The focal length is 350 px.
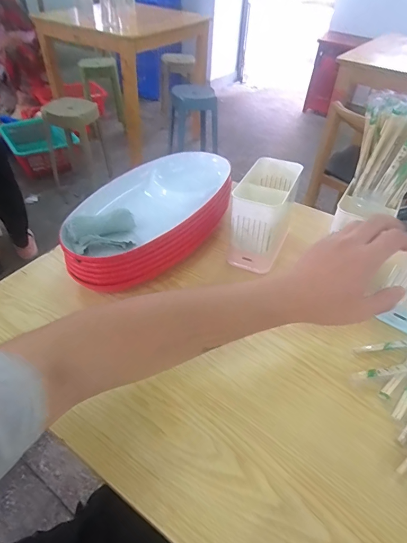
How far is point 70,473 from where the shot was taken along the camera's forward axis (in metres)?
0.978

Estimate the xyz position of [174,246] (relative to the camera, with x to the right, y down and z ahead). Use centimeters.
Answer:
(-4.4, -3.8, 53.1)

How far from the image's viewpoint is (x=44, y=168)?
2.230 m

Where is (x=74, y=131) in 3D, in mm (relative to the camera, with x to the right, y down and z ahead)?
(-761, -822, 2094)

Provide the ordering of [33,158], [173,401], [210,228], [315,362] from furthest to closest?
1. [33,158]
2. [210,228]
3. [315,362]
4. [173,401]

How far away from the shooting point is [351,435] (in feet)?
1.274

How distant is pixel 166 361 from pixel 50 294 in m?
0.295

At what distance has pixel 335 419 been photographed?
0.401 meters

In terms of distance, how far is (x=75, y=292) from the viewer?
1.823ft

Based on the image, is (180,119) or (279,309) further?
(180,119)

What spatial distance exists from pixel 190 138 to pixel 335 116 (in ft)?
3.855

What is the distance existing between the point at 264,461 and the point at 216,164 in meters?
0.490

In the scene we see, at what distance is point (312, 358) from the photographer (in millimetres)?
462

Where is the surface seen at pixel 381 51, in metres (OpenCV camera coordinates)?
(0.930, -1.148, 1.907)

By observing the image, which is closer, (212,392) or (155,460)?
(155,460)

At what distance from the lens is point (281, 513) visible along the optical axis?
0.331 metres

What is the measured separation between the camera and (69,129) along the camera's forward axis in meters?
2.019

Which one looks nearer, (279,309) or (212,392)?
(279,309)

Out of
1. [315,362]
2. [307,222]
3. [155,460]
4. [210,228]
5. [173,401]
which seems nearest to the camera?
[155,460]

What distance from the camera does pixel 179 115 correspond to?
91.17 inches

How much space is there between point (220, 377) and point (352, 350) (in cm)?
17.9

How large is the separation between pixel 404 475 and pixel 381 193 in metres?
0.369

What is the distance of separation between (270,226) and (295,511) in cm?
34.9
